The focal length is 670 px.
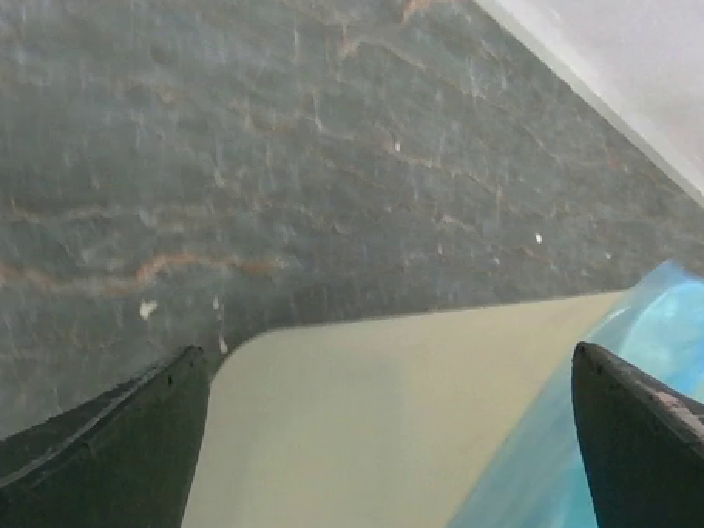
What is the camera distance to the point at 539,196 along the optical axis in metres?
0.55

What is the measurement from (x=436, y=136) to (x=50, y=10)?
0.26 m

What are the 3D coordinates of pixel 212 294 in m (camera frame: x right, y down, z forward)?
(-0.078, 0.017, 0.383)

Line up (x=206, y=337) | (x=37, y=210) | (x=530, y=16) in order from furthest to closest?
(x=530, y=16) > (x=206, y=337) > (x=37, y=210)

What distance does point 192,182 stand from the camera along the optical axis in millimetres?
382

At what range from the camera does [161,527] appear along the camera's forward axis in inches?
4.72

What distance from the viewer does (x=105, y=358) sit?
1.141ft

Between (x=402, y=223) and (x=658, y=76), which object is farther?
(x=658, y=76)

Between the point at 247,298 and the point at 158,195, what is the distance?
3.03 inches

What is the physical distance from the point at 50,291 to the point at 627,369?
293 mm

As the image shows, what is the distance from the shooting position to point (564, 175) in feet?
1.88

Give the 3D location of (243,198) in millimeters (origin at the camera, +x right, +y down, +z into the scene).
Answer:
(-63, -38, 398)

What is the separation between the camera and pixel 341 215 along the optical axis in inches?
17.19

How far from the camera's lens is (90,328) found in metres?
0.34

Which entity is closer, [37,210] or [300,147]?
[37,210]

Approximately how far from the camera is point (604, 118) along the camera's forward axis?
615 mm

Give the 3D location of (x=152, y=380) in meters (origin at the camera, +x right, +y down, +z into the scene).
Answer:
(-0.035, 0.021, 0.120)

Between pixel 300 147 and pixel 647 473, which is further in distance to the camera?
pixel 300 147

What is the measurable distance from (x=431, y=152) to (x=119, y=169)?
0.731ft

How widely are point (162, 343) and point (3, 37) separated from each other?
0.555ft

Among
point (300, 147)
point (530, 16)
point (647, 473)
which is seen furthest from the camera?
point (530, 16)

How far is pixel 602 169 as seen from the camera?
1.989 feet

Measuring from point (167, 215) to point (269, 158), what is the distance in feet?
0.24
